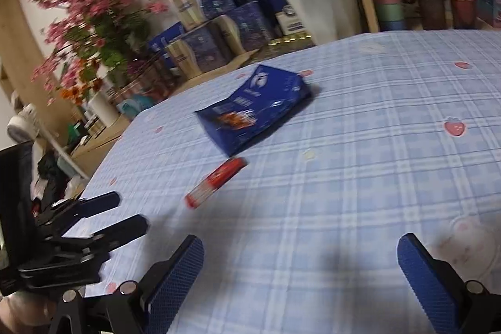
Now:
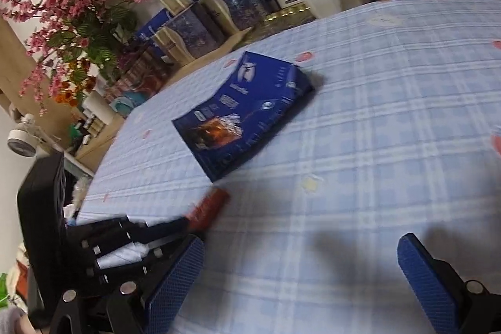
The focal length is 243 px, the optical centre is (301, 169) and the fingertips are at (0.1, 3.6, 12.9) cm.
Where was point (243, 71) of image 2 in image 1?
[256, 79]
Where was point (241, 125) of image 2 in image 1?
[255, 116]
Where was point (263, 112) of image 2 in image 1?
[274, 108]
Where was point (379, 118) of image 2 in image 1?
[361, 113]
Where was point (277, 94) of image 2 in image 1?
[285, 96]
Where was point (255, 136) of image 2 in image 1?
[267, 123]
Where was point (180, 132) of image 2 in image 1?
[202, 120]
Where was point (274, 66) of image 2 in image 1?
[283, 76]
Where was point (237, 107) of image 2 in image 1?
[251, 105]
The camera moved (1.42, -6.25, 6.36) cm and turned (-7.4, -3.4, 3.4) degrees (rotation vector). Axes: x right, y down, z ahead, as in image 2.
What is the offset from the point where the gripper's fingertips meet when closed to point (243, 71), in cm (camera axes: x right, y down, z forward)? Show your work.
Match in image 1: (256, 79)
Lens distortion: small
Corrected for the turn = (256, 79) rotated by (7.4, 3.4, -3.4) degrees = (262, 45)
Parallax in y = 45 - 71 = -26 px
Pixels from centre = 45 - 169 = -124 px
Depth = (focal length * move down - pixels from centre * move ahead) / parallax = (243 * (-6.25) - (-124) * 6.36) / (-26) = (-1518.75 - (-788.64)) / (-26) = -730.11 / (-26) = 28.1 cm
Right of the camera: about -7.4 cm
Down from the camera: about -12.3 cm
Offset = (right, down, depth) - fingertips = (-7.4, -12.3, 28.1) - (0.1, 3.6, 12.9) = (-7.5, -15.9, 15.2) cm
Between the fingers? no
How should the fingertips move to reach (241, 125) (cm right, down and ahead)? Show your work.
Match in image 1: (255, 116)
Lens distortion: small
Corrected for the turn = (255, 116) rotated by (7.4, 3.4, -3.4) degrees = (264, 85)
Parallax in y = 85 - 125 = -40 px
Pixels from centre = 85 - 169 = -84 px
Depth = (focal length * move down - pixels from centre * move ahead) / parallax = (243 * (-6.25) - (-84) * 6.36) / (-40) = (-1518.75 - (-534.24)) / (-40) = -984.51 / (-40) = 24.6 cm
Right of the camera: about -6.3 cm
Down from the camera: about -4.6 cm
Offset = (right, down, depth) - fingertips = (-6.3, -4.6, 24.6) - (0.1, 3.6, 12.9) = (-6.4, -8.2, 11.7) cm
Between the fingers? no
